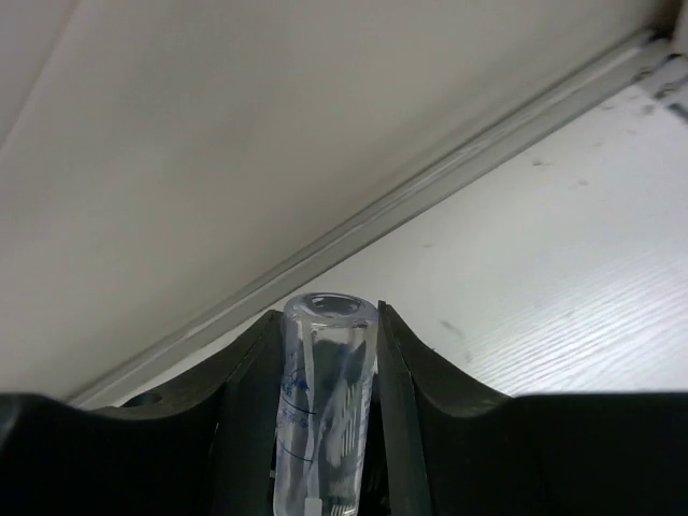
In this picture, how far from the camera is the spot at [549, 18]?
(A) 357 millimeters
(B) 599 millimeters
A
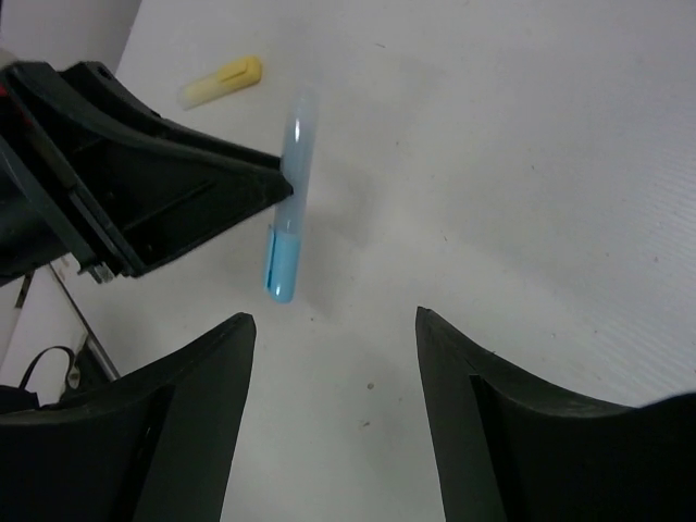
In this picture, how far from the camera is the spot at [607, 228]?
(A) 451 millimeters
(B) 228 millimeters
B
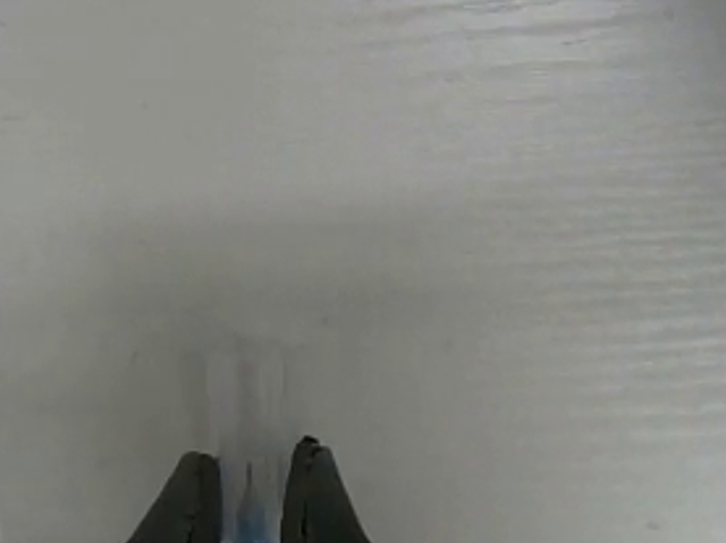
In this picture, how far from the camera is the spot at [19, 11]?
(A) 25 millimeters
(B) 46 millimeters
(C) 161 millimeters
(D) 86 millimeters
C
